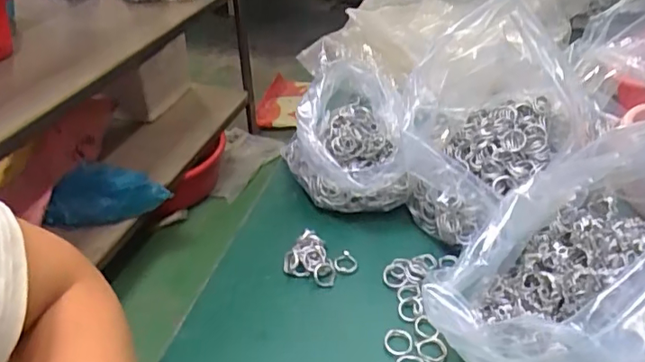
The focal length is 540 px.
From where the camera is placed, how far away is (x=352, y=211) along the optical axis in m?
0.542

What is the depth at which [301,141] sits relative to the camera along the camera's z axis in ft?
1.810

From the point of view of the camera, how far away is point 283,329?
44.3 centimetres

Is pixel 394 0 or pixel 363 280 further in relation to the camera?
pixel 394 0

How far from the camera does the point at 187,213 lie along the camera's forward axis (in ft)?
5.375

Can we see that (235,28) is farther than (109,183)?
Yes

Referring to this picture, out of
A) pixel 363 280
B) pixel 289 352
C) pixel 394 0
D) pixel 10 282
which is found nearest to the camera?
pixel 10 282

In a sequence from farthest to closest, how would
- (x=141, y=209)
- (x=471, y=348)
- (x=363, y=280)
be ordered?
(x=141, y=209) > (x=363, y=280) > (x=471, y=348)

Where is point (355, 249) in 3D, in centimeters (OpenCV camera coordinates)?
(3.1, 6.5, 50.8)

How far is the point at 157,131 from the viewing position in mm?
1601

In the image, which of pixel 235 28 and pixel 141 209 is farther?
pixel 235 28

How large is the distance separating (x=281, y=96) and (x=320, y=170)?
1691 millimetres

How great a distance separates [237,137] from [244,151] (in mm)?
71

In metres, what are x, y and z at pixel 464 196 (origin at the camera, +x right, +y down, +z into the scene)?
(0.131, 0.015, 0.497)

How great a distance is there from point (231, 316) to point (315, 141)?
0.187 meters

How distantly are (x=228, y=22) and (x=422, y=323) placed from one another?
78.84 inches

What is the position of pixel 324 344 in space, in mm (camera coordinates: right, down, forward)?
(2, 131, 430)

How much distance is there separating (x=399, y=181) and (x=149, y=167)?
48.34 inches

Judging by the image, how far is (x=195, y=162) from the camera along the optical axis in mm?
1541

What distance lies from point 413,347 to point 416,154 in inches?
6.45

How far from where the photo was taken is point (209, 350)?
420 mm

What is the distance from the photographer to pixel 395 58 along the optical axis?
30.77 inches

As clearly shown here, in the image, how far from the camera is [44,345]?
12.25 inches
